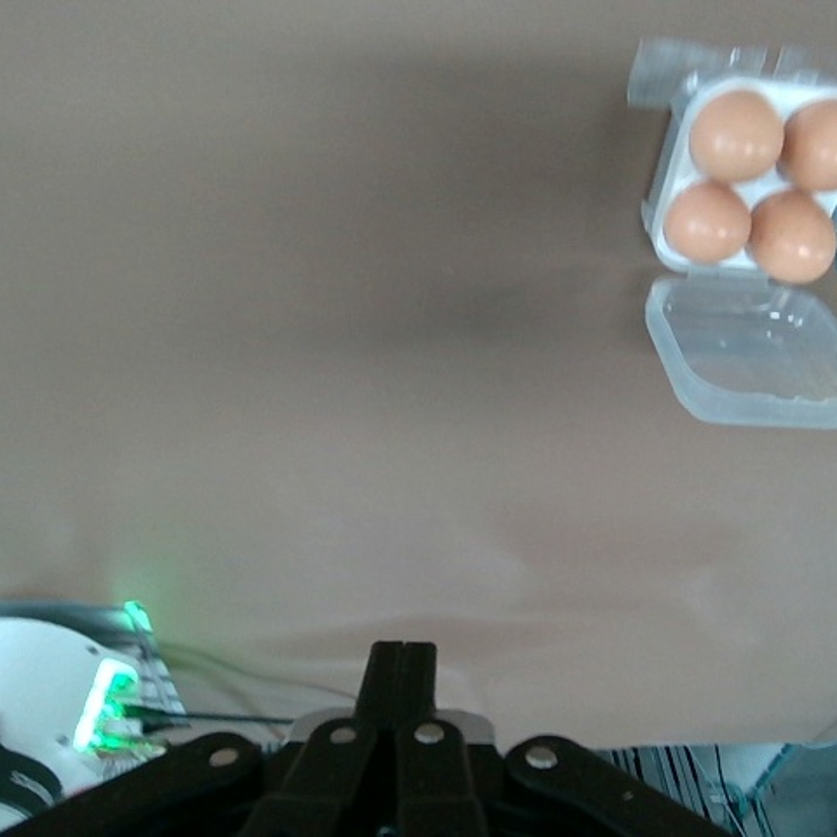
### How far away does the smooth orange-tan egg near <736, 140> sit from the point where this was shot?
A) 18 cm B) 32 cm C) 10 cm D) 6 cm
B

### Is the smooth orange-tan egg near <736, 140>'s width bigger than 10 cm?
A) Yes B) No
B

